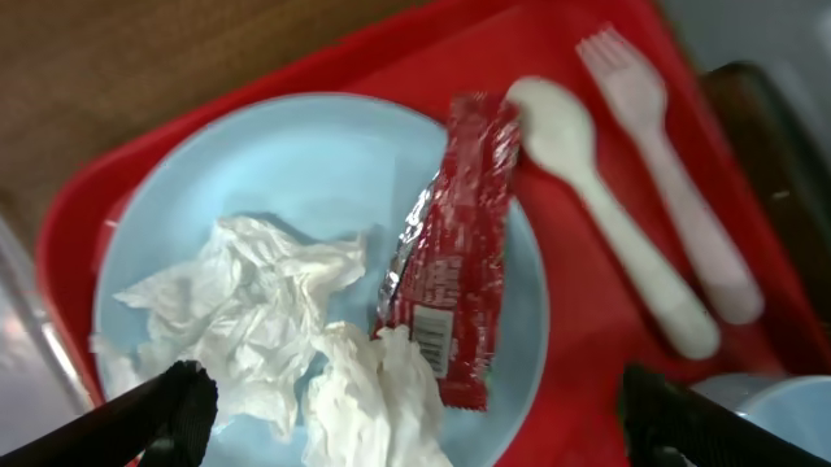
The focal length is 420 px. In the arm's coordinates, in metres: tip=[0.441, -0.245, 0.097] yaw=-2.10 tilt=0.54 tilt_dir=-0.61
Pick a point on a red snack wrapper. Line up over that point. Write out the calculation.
Red snack wrapper: pixel (448, 261)
Going straight down, the gripper lands at: (405, 331)
Error right in the picture ≈ 0.017 m
Error up in the picture ≈ 0.028 m
Picture right, in the arm's axes = (cos(yaw), sin(yaw)) = (cos(-2.10), sin(-2.10)) = (-0.505, -0.863)
Picture up, in the arm's axes = (-sin(yaw), cos(yaw)) = (0.863, -0.505)
Move = error right * picture right + error up * picture up = 0.017 * (-0.505, -0.863) + 0.028 * (0.863, -0.505) = (0.016, -0.029) m
New position = tip + move = (0.441, -0.245) + (0.016, -0.029) = (0.457, -0.274) m
Length of the move = sqrt(0.016^2 + (-0.029)^2) = 0.033 m
Lined up before moving (within 0.02 m)? 0.033 >= 0.02, so no
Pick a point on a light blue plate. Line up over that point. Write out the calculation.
Light blue plate: pixel (287, 170)
Going straight down, the gripper lands at: (405, 331)
Error right in the picture ≈ -0.053 m
Error up in the picture ≈ 0.069 m
Picture right, in the arm's axes = (cos(yaw), sin(yaw)) = (cos(-2.10), sin(-2.10)) = (-0.505, -0.863)
Picture up, in the arm's axes = (-sin(yaw), cos(yaw)) = (0.863, -0.505)
Move = error right * picture right + error up * picture up = -0.053 * (-0.505, -0.863) + 0.069 * (0.863, -0.505) = (0.086, 0.011) m
New position = tip + move = (0.441, -0.245) + (0.086, 0.011) = (0.527, -0.234) m
Length of the move = sqrt(0.086^2 + 0.011^2) = 0.087 m
Lined up before moving (within 0.02 m)? 0.087 >= 0.02, so no
